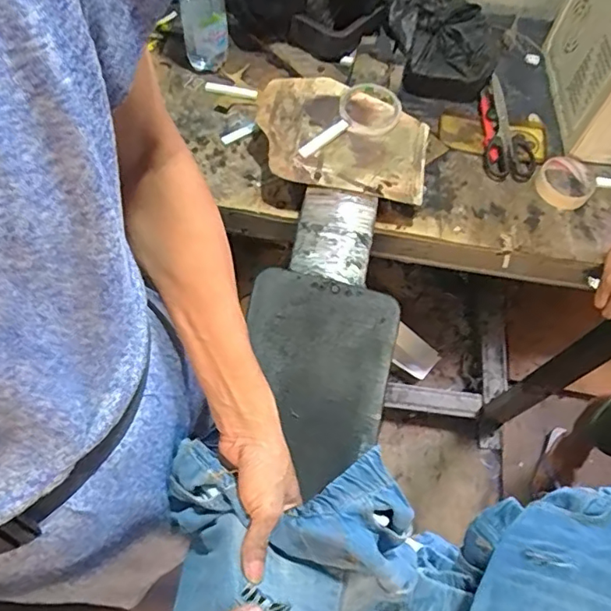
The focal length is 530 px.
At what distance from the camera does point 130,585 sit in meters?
0.610

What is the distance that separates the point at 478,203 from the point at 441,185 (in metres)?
0.059

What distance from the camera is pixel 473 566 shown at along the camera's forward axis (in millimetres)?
627

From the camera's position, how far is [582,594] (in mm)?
472

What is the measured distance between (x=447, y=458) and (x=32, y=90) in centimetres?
139.4

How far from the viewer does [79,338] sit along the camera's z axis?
311 millimetres

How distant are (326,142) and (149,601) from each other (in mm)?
679

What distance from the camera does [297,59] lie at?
0.871 m

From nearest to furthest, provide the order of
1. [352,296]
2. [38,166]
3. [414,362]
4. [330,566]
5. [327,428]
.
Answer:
[38,166], [330,566], [327,428], [352,296], [414,362]

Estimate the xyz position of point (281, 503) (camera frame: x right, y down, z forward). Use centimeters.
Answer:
(-2.1, 17.1, 45.9)

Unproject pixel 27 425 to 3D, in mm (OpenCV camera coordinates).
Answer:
(-157, 68, 302)

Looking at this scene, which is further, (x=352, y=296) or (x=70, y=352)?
(x=352, y=296)

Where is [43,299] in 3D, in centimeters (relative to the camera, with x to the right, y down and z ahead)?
(-13.4, -0.3, 27.2)

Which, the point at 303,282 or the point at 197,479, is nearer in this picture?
the point at 197,479

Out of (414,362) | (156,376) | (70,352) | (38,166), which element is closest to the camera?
(38,166)

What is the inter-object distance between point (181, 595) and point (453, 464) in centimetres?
107.5

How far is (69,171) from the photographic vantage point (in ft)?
0.812

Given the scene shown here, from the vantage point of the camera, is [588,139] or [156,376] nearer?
[156,376]

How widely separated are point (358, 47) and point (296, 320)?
0.496 m

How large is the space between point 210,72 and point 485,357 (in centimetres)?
105.5

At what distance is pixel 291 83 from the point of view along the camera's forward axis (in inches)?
30.17

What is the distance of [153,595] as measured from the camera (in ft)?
2.436

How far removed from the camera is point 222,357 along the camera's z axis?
46.1cm
